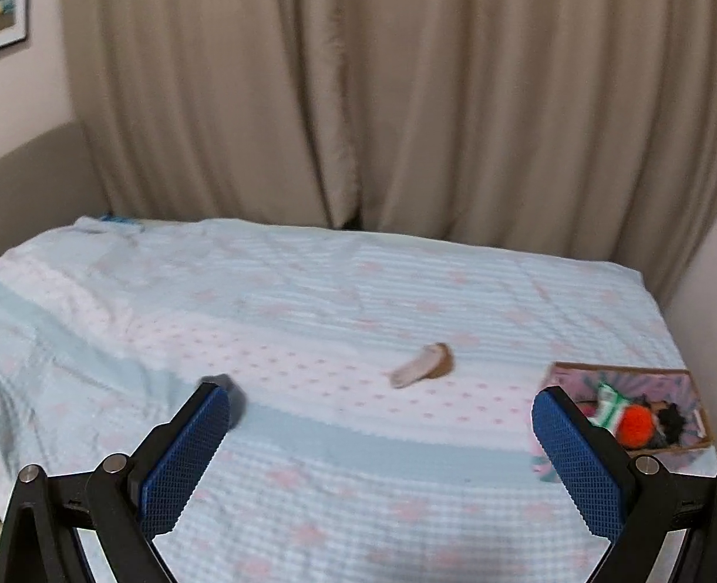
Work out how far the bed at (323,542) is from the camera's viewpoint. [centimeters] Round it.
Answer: 40 cm
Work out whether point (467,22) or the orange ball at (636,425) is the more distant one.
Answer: point (467,22)
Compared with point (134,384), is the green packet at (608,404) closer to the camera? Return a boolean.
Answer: true
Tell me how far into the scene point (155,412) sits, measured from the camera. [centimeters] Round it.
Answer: 56 cm
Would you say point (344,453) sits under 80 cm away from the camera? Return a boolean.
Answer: true
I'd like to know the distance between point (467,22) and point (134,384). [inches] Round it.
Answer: 41 in
